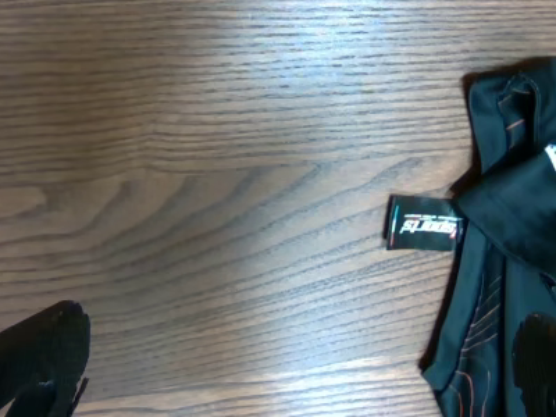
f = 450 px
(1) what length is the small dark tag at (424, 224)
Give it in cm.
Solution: 4.4 cm.
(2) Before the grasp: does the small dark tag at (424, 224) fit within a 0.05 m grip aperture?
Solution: Yes.
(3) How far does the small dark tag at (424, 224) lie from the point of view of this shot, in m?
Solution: 0.246 m.
